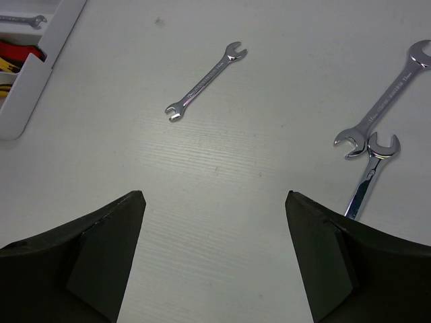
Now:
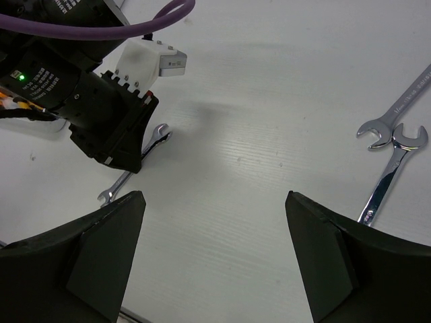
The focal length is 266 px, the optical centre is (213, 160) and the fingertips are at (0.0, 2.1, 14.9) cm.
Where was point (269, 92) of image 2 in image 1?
[246, 99]
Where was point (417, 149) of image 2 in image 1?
[390, 157]
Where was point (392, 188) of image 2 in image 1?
[369, 196]
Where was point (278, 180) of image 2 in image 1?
[257, 190]
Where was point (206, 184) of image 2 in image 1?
[183, 195]
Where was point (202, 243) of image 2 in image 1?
[180, 259]
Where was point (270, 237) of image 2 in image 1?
[251, 249]
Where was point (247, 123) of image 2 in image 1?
[224, 131]
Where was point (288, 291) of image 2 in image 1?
[271, 306]
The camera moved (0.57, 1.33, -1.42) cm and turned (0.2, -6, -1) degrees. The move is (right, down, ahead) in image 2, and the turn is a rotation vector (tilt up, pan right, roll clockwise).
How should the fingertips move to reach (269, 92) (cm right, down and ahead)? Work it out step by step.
In image 1: (246, 99)
Lens distortion: small
Corrected for the turn = (246, 99) rotated by (-0.2, 6, 1) degrees = (276, 100)
Disparity in y = 100 − 92 = 8 px, too small to triangulate
Depth by eye ≈ 35.3 cm
Right of the camera = (x − centre x) × depth ÷ focal length = (269 − 213) × 35.3 ÷ 266 = 7.4 cm
Down from the camera = (y − centre y) × depth ÷ focal length = (92 − 160) × 35.3 ÷ 266 = -9.0 cm
Offset = (right, down, depth) − fingertips = (7.4, -9.0, 35.3) − (0.0, 2.1, 14.9) = (7.4, -11.1, 20.4) cm
Between the fingers? no
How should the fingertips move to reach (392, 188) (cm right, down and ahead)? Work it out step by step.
In image 1: (369, 196)
Lens distortion: small
Corrected for the turn = (369, 196) rotated by (-0.2, 6, 1) degrees = (408, 203)
Disparity in x = 408 − 392 = 16 px
Pixels from centre = 408 − 213 = 195 px
Depth = (focal length × move right − pixels from centre × move ahead) ÷ disparity = (266 × 0.57 − 195 × (-1.42)) ÷ 16 = (151.62 − (-276.9)) ÷ 16 = 428.52 ÷ 16 = 26.8 cm
Right of the camera ≈ 18.3 cm
Down from the camera ≈ 2.9 cm
Offset = (right, down, depth) − fingertips = (18.3, 2.9, 26.8) − (0.0, 2.1, 14.9) = (18.3, 0.8, 11.9) cm
Between the fingers? no
